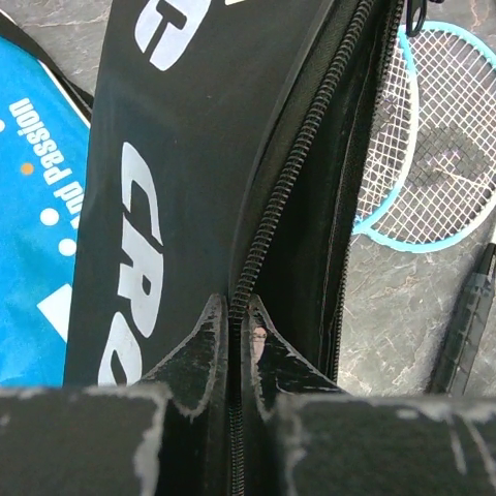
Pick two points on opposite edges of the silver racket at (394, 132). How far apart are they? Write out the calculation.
Real size ≈ 17.8 cm
Opposite edges: (374, 238), (410, 49)
Size in the image = sqrt((410 - 374)^2 + (238 - 49)^2) = 192 px
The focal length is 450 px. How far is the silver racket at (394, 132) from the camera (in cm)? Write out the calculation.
Distance = focal length * real size / size in the image = 450 * 17.8 / 192 = 41.7 cm
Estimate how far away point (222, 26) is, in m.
0.143
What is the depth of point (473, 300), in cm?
40.6
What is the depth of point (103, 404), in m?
0.033
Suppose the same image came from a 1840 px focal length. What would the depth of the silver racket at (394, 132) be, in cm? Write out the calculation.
Distance = focal length * real size / size in the image = 1840 * 17.8 / 192 = 170.6 cm
